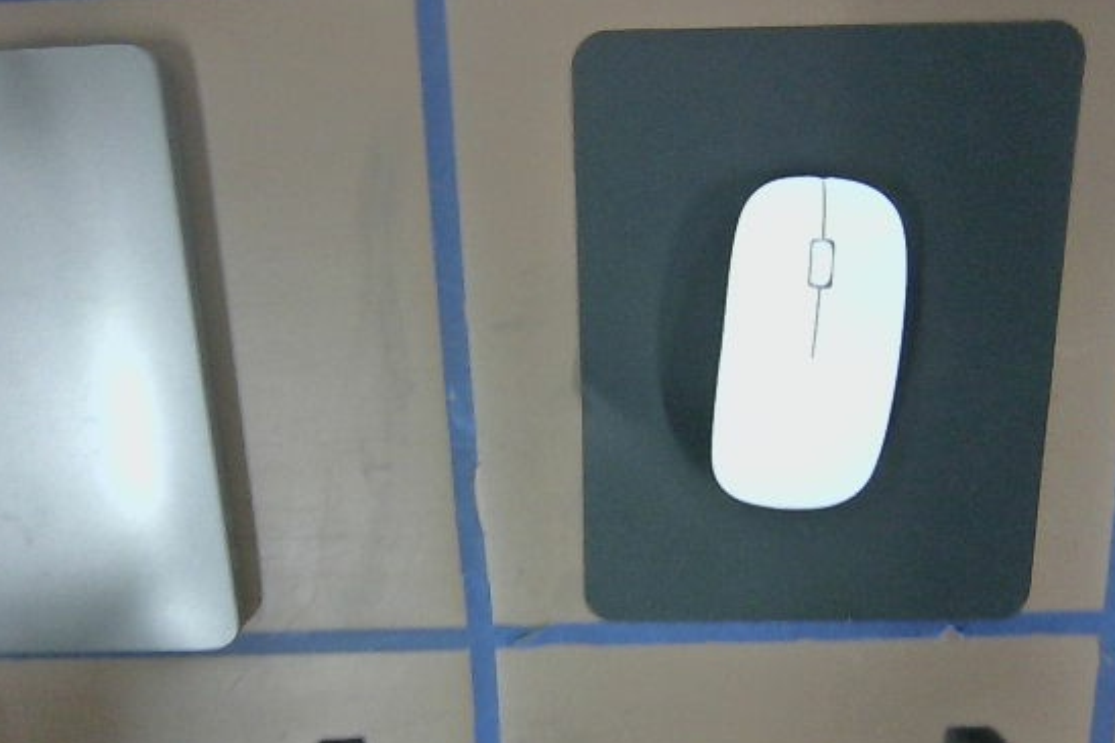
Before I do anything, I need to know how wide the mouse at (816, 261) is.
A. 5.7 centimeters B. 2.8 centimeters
A. 5.7 centimeters
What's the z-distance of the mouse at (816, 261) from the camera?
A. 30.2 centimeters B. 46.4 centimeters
A. 30.2 centimeters
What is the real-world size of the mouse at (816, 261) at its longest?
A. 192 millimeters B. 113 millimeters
B. 113 millimeters
